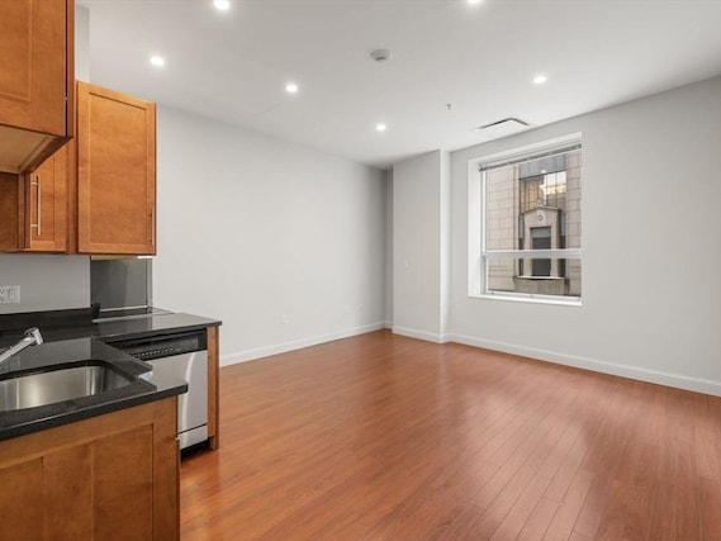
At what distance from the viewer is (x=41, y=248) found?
6.47 feet

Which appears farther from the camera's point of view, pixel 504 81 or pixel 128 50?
pixel 504 81

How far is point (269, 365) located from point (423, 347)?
2.21 m

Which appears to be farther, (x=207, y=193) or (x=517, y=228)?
(x=517, y=228)

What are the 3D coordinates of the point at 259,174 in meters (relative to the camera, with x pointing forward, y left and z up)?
(4.85, 1.33, 1.26)

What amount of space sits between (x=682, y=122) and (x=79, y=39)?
5.12 meters

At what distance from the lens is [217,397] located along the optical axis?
8.25 feet

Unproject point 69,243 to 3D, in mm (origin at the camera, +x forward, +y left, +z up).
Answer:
(2085, 1678, 153)

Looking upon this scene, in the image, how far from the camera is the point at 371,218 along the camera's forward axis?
6.66 metres

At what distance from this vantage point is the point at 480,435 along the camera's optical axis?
9.14ft

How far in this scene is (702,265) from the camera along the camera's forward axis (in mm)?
3672

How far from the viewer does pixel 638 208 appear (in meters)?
4.04

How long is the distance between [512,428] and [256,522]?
77.9 inches

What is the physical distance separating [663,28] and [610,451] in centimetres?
301

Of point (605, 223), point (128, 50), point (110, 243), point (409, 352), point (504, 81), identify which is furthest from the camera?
point (409, 352)

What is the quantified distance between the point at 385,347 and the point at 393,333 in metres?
0.95

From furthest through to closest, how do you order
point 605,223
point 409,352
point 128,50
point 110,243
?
1. point 409,352
2. point 605,223
3. point 128,50
4. point 110,243

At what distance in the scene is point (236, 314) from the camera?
4608mm

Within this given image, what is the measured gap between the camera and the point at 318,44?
2.91 meters

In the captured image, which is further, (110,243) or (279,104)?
(279,104)

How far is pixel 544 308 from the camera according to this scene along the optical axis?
4808mm

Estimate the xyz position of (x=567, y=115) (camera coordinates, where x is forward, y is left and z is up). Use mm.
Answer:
(4441, -2377, 1786)

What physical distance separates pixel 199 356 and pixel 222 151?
2913 millimetres
